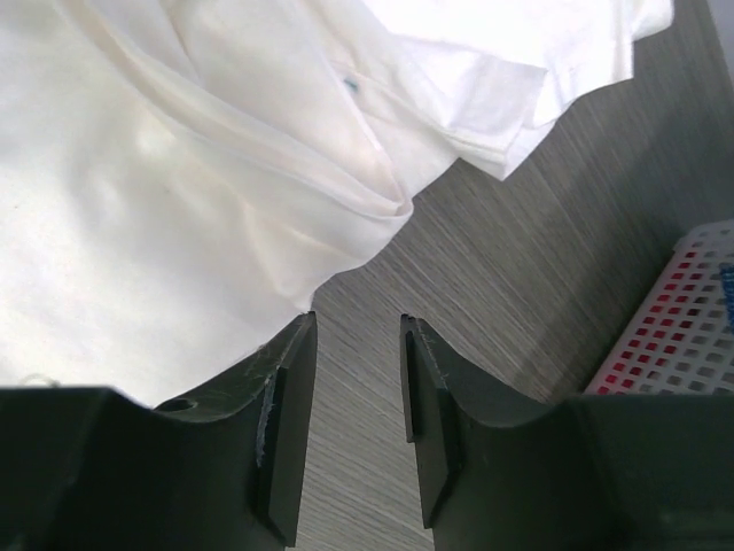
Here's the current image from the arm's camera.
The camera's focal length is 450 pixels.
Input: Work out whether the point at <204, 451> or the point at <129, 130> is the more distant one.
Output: the point at <129, 130>
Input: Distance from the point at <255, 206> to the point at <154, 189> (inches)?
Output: 1.4 inches
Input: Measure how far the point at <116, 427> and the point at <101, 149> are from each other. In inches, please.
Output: 5.6 inches
